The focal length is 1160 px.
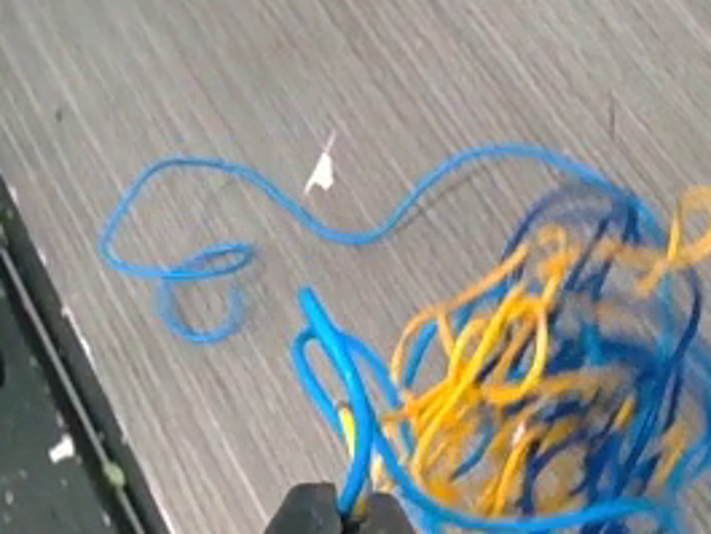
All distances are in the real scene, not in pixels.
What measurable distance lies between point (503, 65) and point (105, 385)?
167 millimetres

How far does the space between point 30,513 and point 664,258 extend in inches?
8.53

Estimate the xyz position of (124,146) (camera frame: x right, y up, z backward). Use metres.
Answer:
(-0.081, 0.042, -0.415)

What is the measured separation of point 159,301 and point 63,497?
0.235 ft

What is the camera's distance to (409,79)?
390 mm

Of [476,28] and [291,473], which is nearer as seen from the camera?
[291,473]

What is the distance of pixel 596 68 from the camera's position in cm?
37.2

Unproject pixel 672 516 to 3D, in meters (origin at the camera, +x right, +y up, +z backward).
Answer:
(0.088, -0.070, -0.318)

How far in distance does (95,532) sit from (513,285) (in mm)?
154

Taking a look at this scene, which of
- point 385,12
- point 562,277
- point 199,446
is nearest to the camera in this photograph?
point 562,277

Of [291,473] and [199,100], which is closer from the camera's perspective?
[291,473]

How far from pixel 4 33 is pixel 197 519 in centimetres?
20.7

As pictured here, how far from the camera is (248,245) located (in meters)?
0.387

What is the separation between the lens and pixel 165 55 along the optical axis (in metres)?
0.423

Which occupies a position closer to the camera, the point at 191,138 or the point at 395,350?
the point at 395,350

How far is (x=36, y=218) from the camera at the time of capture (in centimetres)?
41.6

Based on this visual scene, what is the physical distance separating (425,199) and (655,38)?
0.287ft

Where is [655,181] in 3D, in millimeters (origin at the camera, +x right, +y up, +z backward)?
(91, 25, -353)

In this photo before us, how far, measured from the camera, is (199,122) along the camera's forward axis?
1.342 feet

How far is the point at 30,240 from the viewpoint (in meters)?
0.414

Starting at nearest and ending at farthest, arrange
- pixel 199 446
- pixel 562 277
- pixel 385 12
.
pixel 562 277, pixel 199 446, pixel 385 12

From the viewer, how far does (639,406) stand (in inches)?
12.97

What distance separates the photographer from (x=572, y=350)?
13.36 inches
